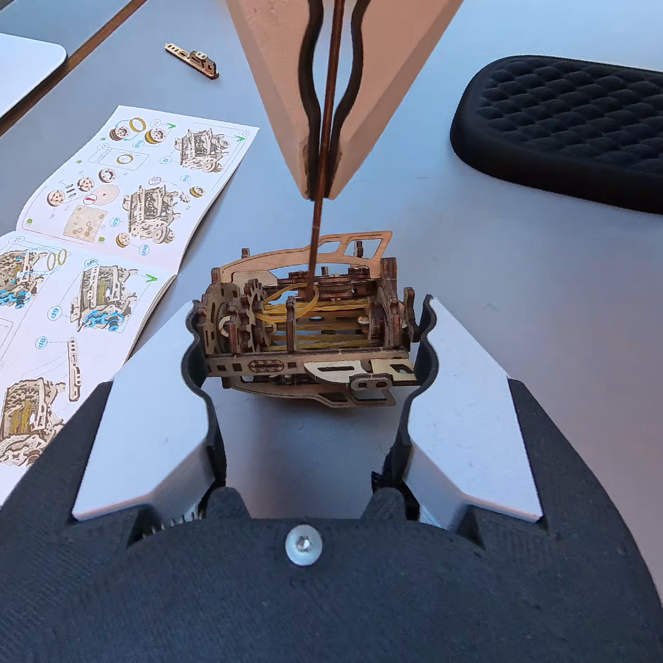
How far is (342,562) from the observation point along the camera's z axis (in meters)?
0.049

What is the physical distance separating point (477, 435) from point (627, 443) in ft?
0.501

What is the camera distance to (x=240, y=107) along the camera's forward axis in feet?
0.900

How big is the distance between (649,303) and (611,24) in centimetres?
29.8

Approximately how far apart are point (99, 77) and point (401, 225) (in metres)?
0.342

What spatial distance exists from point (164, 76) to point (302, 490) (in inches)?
15.21

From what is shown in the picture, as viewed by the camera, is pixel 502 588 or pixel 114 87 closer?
pixel 502 588

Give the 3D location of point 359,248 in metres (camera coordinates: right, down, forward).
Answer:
(0.012, -0.041, 0.153)

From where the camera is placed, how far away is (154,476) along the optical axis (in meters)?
0.063

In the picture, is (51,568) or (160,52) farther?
(160,52)

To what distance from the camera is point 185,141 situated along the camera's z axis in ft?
0.847

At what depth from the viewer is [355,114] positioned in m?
0.090

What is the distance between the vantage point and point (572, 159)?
8.49 inches

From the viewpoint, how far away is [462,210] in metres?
0.227

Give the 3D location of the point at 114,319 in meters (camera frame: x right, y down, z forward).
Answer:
(-0.139, -0.008, 0.192)

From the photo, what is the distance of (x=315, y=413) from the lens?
0.577 feet

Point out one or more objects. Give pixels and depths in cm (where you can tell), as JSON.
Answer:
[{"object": "stick", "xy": [316, 224], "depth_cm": 12.1}, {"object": "open instruction booklet", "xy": [100, 253], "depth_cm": 21.6}, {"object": "partly built wooden model", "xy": [304, 335]}]

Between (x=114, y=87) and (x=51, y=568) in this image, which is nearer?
(x=51, y=568)
